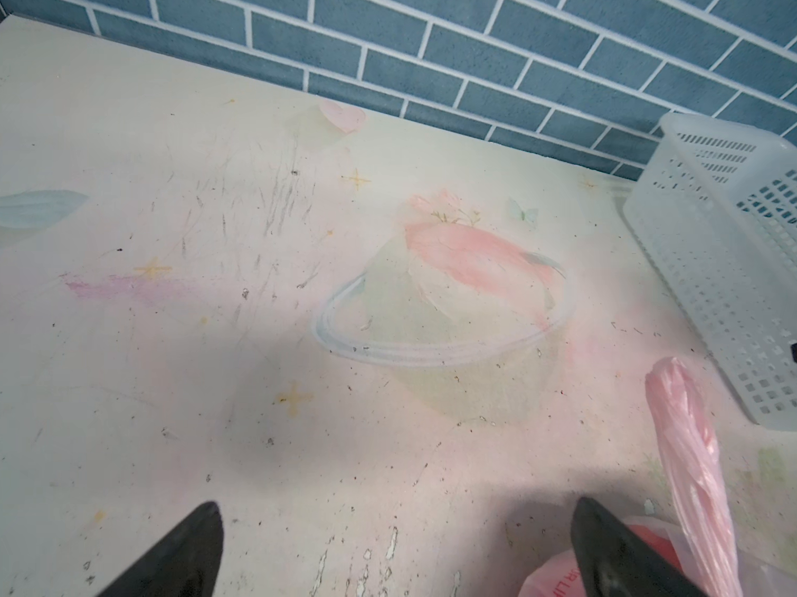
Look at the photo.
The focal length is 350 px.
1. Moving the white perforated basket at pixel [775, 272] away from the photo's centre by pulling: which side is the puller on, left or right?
Right.
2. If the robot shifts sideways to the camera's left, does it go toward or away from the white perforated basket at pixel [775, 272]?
Away from.
